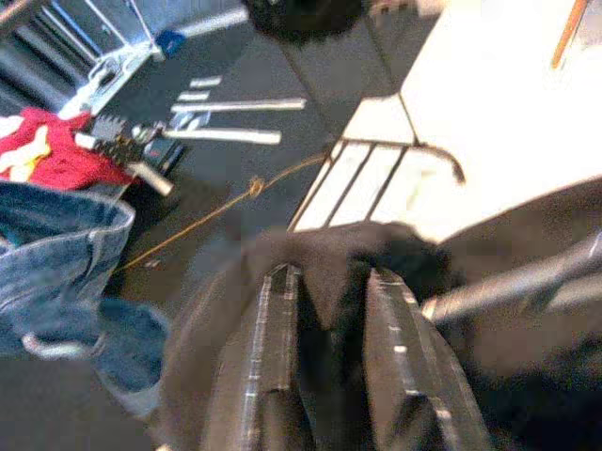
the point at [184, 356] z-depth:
113 millimeters.
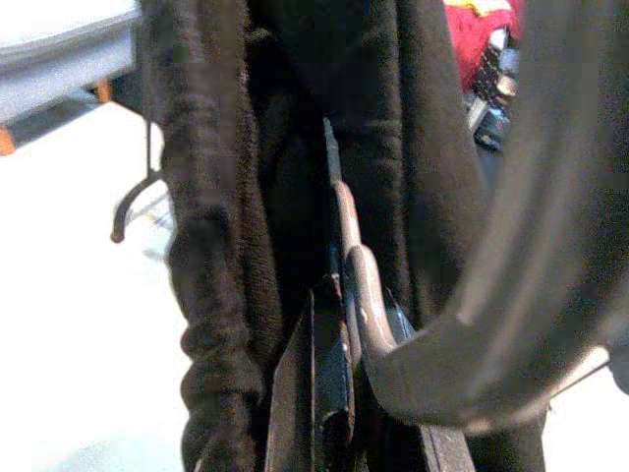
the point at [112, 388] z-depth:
740 millimeters.
